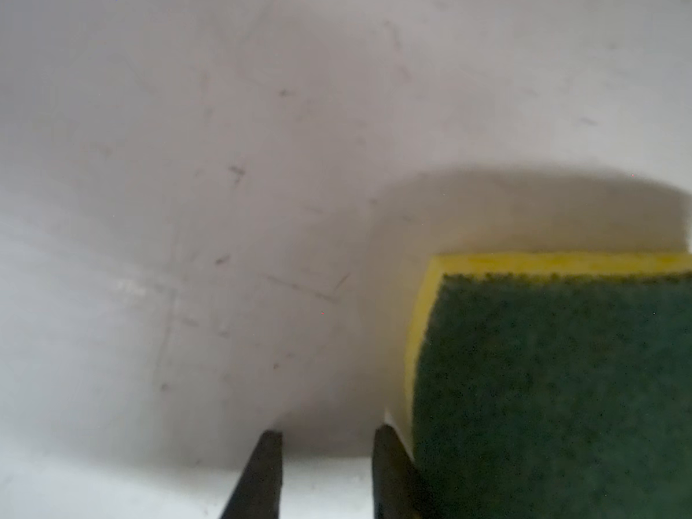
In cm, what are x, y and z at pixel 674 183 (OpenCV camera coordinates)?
(7.2, -1.6, 8.8)

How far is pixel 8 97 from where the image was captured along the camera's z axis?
0.228 feet

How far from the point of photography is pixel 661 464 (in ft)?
0.288

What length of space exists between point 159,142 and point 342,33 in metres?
0.042

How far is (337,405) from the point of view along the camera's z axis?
0.323 feet

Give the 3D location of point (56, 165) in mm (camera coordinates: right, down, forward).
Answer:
(-58, -18, 74)

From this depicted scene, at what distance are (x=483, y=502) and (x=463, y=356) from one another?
0.098ft

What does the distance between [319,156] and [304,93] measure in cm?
1.2

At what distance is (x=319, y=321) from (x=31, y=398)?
67 millimetres

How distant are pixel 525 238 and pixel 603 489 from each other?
50 mm

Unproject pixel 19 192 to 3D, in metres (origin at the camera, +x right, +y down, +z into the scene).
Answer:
(-0.066, -0.013, 0.075)

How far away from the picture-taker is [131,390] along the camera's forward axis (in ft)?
0.297

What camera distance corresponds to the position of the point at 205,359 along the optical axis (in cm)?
9.1

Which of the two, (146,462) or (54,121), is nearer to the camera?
(54,121)

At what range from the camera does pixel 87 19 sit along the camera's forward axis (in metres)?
0.067

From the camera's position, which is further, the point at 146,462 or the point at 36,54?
the point at 146,462

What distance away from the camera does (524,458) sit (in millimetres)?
85

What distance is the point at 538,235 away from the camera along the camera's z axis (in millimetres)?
90

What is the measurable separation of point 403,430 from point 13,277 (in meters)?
0.094

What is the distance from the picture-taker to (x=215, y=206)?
0.081 metres
